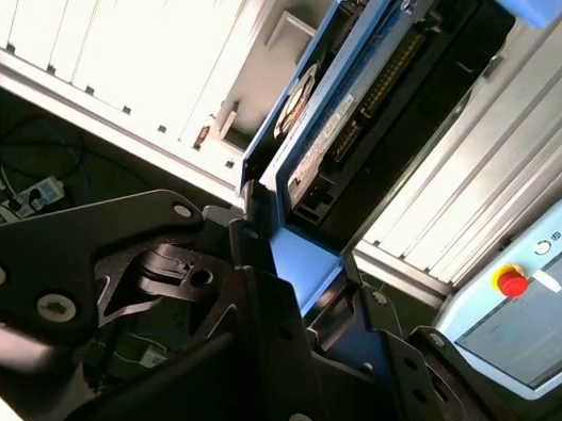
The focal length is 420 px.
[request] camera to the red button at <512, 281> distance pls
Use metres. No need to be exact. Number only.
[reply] 0.47
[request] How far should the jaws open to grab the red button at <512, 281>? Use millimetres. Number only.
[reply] 30
